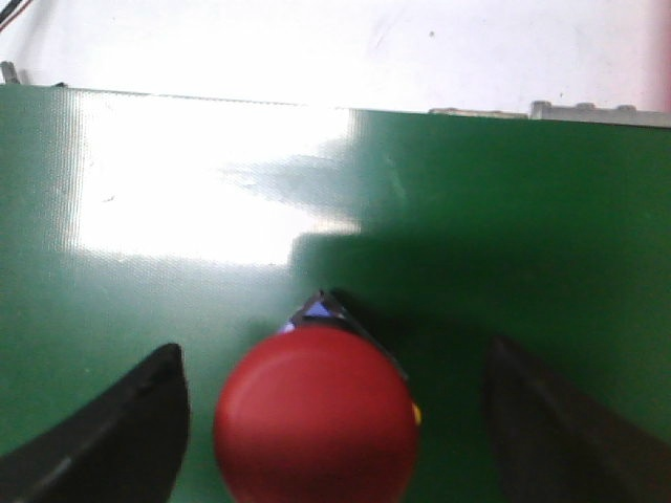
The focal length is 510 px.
Question: i need the depth for the spot at pixel (x=62, y=435)
Answer: 7.8 cm

Question: Looking at this photo, would you say the spot at pixel (x=178, y=192) is nearer to the camera than the spot at pixel (x=288, y=438)? Reply YES or NO.
Answer: NO

Question: distance camera the spot at pixel (x=144, y=313)
Answer: 17.5 cm

Question: What's the depth of the spot at pixel (x=387, y=160) in this frame?
Answer: 17.5 cm

